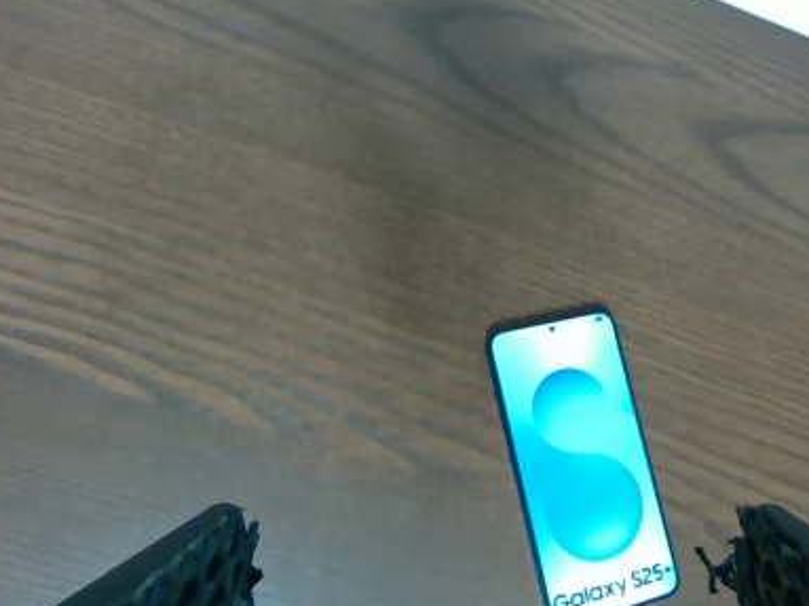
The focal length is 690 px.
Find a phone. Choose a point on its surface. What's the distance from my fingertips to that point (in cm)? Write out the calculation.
Where the fingertips would meet: at (483, 545), depth ≈ 9.5 cm
Phone: at (556, 357), depth ≈ 37.4 cm
Forward = object depth − fingertip depth = 37.4 − 9.5 = 27.9 cm
Right of the fingertips ≈ 3.7 cm
Down from the fingertips ≈ -0.4 cm
Total distance = √(forward² + right² + down²) = √(27.9² + 3.7² + (-0.4)²) = 28.1 cm
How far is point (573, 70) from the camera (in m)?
0.427
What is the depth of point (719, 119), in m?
0.445
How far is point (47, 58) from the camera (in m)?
0.354
